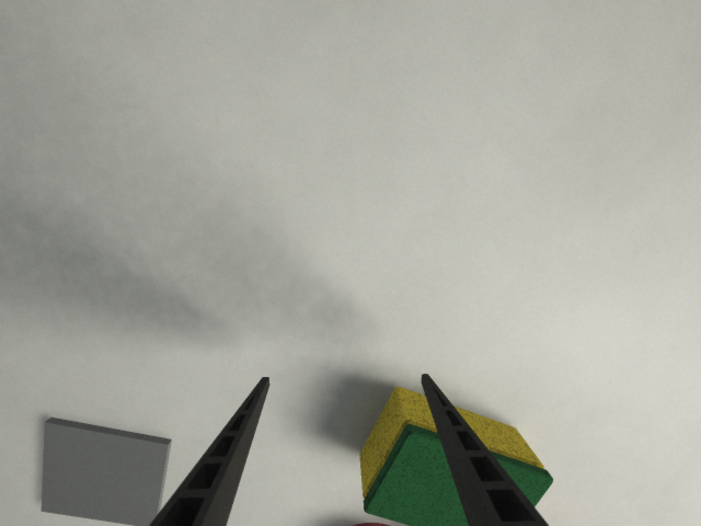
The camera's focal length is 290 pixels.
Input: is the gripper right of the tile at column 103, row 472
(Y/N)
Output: Y
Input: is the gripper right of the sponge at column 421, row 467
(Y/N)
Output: N
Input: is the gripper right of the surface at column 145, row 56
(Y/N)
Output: Y
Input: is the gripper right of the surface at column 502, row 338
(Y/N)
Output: N
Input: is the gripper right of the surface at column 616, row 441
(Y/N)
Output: N
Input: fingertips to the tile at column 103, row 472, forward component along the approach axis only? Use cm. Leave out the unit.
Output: 1.5
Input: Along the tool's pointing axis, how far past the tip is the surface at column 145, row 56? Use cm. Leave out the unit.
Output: 2.5
